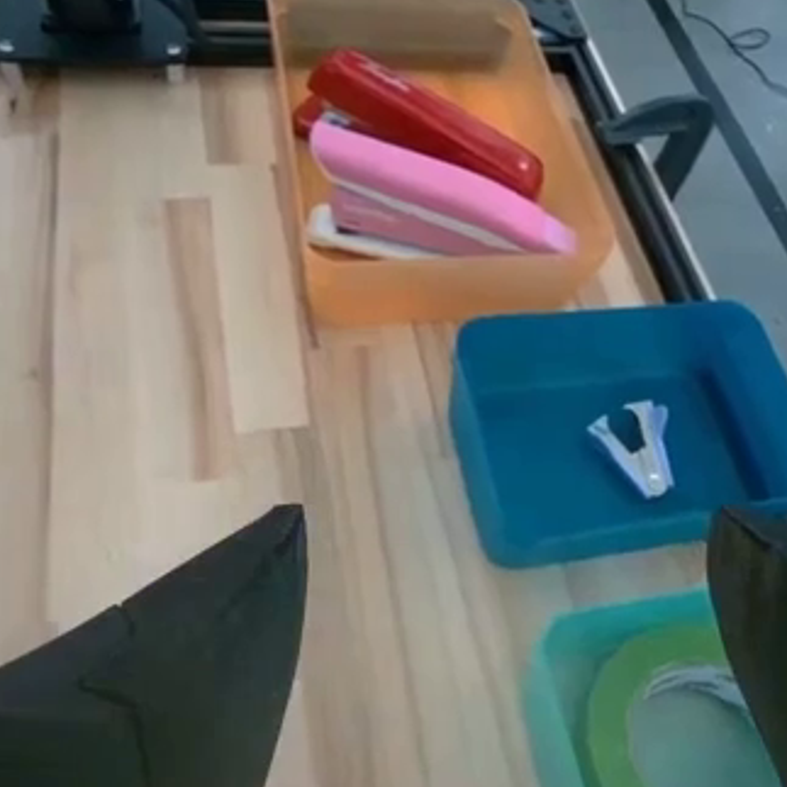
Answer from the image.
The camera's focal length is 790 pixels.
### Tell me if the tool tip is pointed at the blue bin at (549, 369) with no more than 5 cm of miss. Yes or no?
no

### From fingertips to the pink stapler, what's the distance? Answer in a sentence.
The fingertips are 38.2 cm from the pink stapler.

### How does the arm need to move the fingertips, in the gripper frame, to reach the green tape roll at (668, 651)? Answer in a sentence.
10.1 cm right, 19.6 cm down and 22.5 cm forward to get there.

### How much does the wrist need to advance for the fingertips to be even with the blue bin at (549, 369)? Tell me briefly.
Close to 35.1 cm.

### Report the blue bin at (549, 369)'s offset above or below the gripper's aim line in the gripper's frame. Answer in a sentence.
The gripper's vertical error to the blue bin at (549, 369), expressed in its own frame, is 9.1 cm down.

